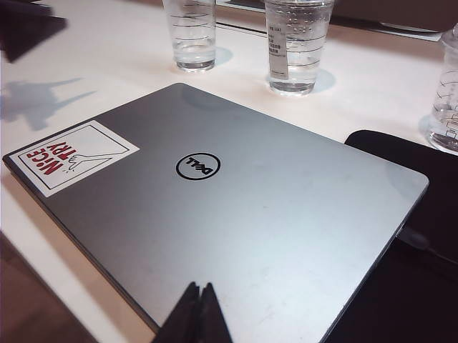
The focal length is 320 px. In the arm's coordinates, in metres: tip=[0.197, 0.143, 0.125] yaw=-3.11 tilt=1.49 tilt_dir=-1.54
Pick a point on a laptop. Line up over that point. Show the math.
Laptop: pixel (236, 215)
Where the gripper would land: below the image
Gap right in the image ≈ 0.010 m
Gap up in the image ≈ 0.119 m
Image right, in the arm's axes = (cos(yaw), sin(yaw)) = (cos(-3.11), sin(-3.11)) = (-1.000, -0.032)
Image up, in the arm's axes = (-sin(yaw), cos(yaw)) = (0.032, -1.000)
Move = gap right * image right + gap up * image up = 0.010 * (-1.000, -0.032) + 0.119 * (0.032, -1.000) = (-0.006, -0.119) m
Target = tip + move = (0.197, 0.143) + (-0.006, -0.119) = (0.191, 0.024) m
Length of the move = sqrt((-0.006)^2 + (-0.119)^2) = 0.119 m
Lined up to begin with (within 0.02 m)? 0.119 >= 0.02, so no
